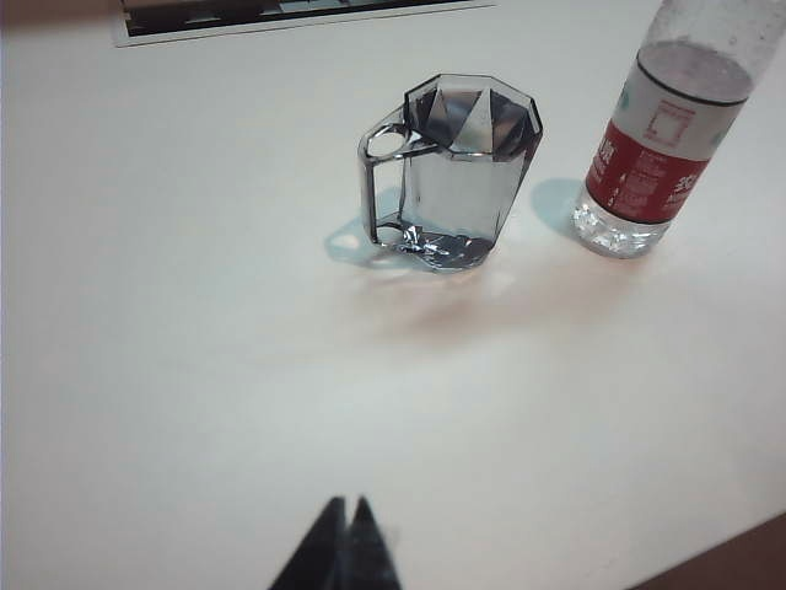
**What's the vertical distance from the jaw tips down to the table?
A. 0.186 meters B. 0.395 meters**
A

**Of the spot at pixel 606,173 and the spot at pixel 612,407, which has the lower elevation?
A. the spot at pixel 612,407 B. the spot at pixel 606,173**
A

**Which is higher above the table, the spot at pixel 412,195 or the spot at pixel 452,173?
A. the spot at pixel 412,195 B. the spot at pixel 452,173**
B

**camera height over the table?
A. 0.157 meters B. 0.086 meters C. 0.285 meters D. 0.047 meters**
C

